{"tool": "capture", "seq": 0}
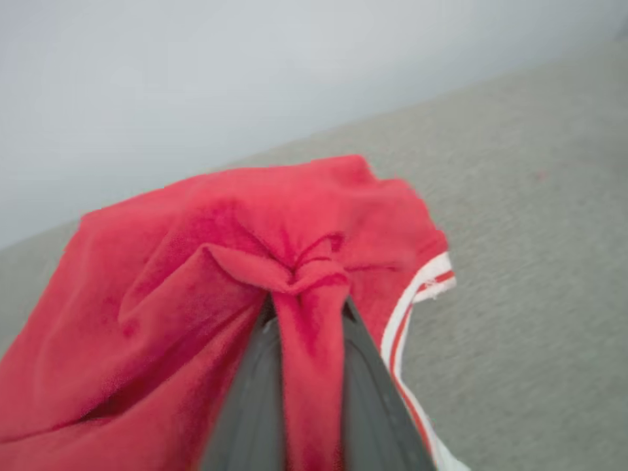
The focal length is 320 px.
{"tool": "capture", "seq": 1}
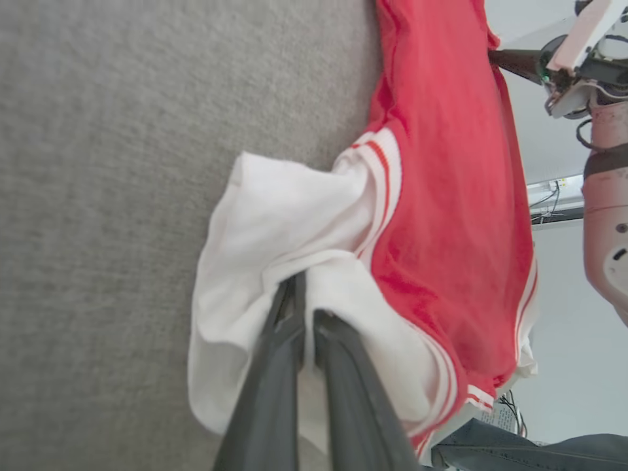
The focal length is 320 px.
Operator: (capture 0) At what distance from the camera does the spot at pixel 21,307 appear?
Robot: 9.3 inches.
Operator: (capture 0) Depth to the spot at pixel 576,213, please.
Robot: 8.7 inches.
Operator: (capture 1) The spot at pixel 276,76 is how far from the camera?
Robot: 4.2 inches.
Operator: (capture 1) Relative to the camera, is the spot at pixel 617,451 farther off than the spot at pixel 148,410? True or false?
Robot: True.
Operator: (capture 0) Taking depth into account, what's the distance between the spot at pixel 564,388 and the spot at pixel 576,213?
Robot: 4.7 inches.
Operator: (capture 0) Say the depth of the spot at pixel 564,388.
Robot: 6.6 inches.
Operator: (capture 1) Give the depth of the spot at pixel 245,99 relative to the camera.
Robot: 3.9 inches.
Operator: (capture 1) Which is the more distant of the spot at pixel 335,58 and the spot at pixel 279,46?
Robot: The spot at pixel 335,58.
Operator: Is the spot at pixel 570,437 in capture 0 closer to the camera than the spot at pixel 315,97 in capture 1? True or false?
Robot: False.
